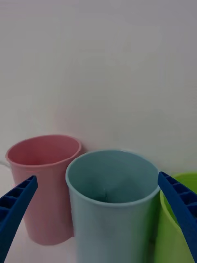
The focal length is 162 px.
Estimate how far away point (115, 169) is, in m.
0.360
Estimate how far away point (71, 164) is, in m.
0.305
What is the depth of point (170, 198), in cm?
11.5
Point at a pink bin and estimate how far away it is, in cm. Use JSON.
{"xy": [45, 197], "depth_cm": 32.8}
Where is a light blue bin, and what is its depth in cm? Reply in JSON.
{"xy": [110, 230], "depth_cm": 23.1}
